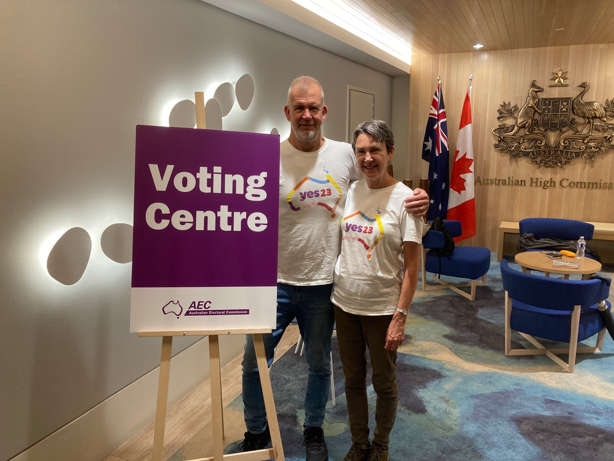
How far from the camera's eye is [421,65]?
665 centimetres

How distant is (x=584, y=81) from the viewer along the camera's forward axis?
5832 mm

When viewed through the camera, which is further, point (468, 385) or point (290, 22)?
point (290, 22)

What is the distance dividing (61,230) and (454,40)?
17.6ft

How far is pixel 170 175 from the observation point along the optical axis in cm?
155

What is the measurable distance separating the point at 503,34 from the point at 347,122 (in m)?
2.19

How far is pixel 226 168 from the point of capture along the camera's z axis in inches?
62.3

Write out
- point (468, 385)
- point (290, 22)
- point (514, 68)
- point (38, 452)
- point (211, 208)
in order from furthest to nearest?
point (514, 68)
point (290, 22)
point (468, 385)
point (38, 452)
point (211, 208)

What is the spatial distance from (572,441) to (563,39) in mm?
5128

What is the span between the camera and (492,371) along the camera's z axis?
305 cm

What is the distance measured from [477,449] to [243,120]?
2584 mm

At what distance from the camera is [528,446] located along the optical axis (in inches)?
88.0

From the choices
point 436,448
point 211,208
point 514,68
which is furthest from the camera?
point 514,68

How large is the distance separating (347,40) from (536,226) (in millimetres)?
3111

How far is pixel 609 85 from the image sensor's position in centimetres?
572

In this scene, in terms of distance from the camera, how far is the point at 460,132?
626 cm

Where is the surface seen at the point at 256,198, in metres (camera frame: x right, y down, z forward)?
(-0.19, -0.12, 1.61)

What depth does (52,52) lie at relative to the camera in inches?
72.7

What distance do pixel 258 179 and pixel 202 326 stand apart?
58 cm

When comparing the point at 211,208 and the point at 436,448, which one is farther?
the point at 436,448

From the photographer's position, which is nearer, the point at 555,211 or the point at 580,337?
the point at 580,337

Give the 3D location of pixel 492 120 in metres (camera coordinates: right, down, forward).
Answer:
(2.71, -1.60, 6.37)

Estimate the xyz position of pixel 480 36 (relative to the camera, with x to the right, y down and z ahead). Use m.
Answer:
(2.17, -2.42, 5.44)
